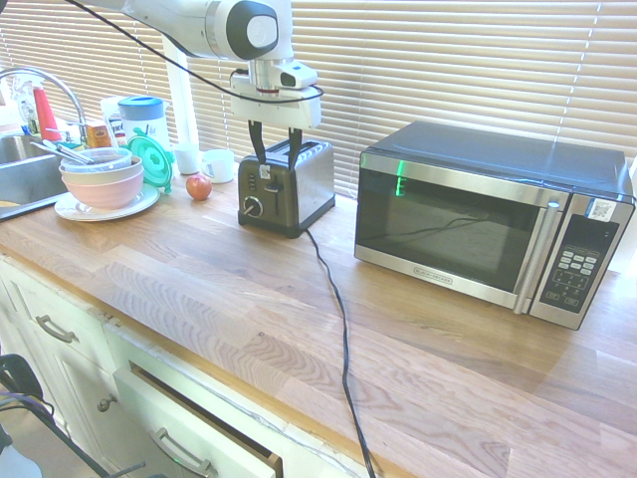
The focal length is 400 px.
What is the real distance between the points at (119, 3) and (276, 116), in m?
0.344
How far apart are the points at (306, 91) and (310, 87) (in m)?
0.020
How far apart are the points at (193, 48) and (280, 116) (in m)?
0.189
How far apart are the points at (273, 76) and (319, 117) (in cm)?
11.1
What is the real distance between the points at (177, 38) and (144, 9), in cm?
7.6
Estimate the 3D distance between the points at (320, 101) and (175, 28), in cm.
27.0
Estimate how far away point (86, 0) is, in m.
0.446
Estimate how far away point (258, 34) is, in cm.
62.1
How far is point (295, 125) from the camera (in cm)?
76.4
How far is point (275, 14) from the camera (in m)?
0.635
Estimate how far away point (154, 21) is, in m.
0.608
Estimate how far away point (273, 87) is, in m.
0.735
